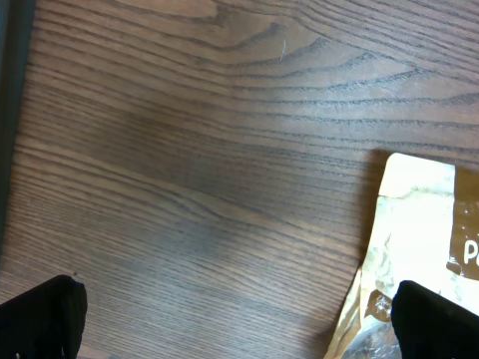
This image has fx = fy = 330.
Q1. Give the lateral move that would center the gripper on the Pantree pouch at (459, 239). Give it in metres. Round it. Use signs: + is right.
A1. 0.13

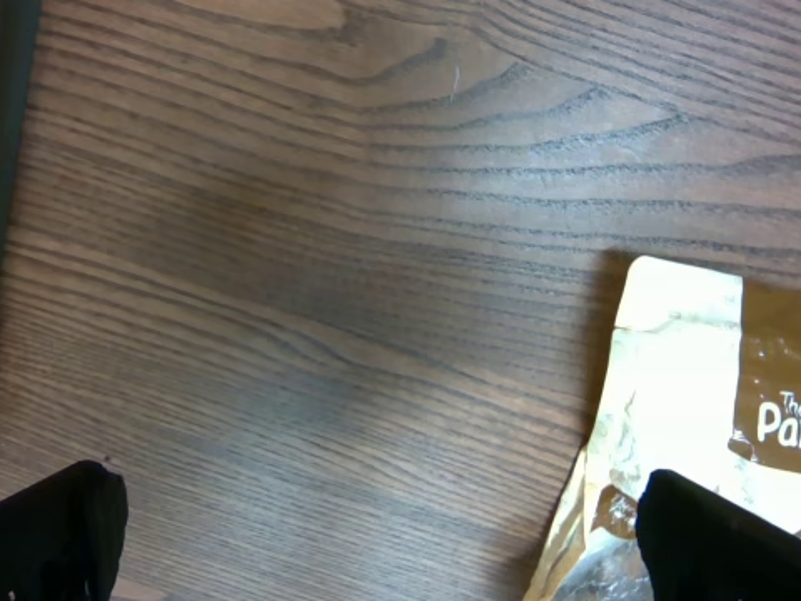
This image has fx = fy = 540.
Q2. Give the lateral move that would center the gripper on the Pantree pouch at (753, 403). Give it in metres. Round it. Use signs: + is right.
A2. 0.14

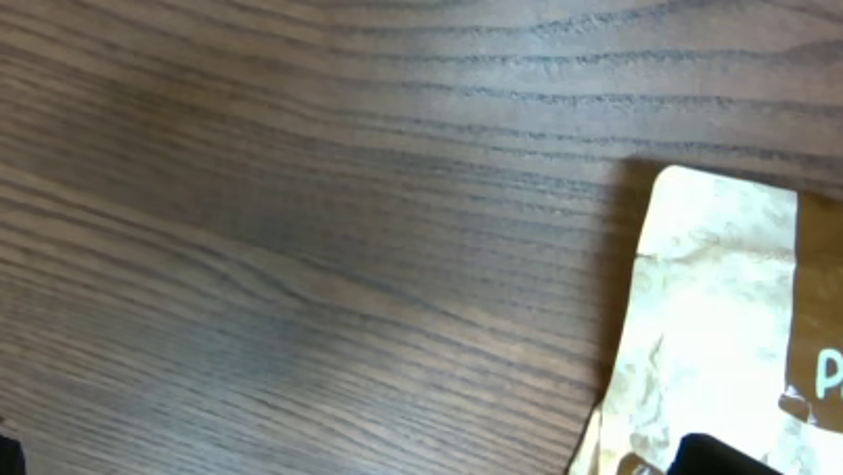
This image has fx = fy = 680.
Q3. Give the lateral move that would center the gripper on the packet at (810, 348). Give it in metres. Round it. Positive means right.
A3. 0.13

